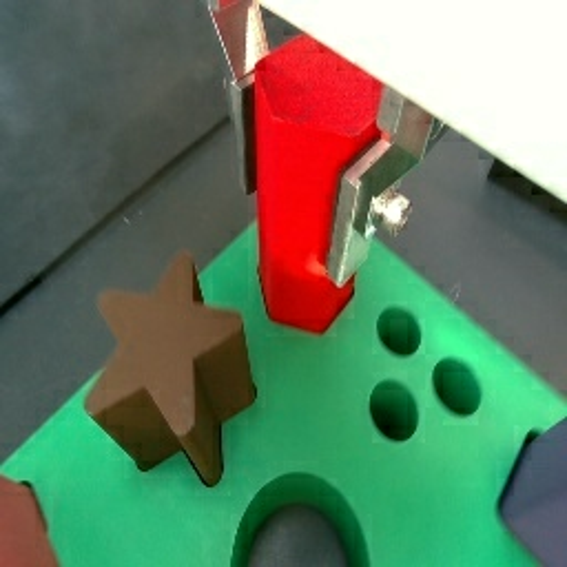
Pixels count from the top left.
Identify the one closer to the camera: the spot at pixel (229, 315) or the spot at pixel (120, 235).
spot at pixel (229, 315)
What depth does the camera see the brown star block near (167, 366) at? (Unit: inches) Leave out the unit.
4.5
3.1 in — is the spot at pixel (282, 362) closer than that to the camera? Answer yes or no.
No
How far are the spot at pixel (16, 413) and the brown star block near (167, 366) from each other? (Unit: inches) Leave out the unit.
6.5
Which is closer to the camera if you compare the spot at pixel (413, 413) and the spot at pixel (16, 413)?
spot at pixel (413, 413)
